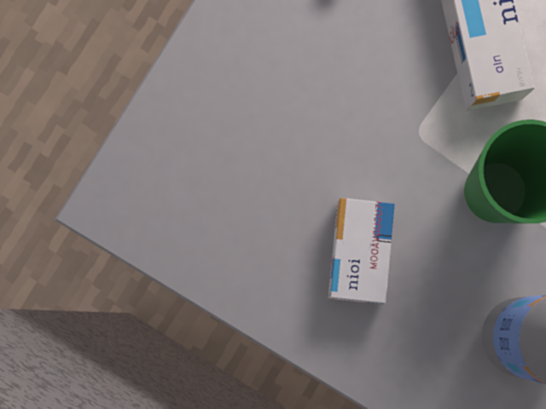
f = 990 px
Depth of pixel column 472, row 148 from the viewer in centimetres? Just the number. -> 76.2
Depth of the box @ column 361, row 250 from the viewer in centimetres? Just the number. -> 72.2
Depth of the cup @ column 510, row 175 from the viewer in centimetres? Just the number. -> 75.6
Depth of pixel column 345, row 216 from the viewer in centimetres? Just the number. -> 72.5
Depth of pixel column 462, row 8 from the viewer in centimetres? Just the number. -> 73.4
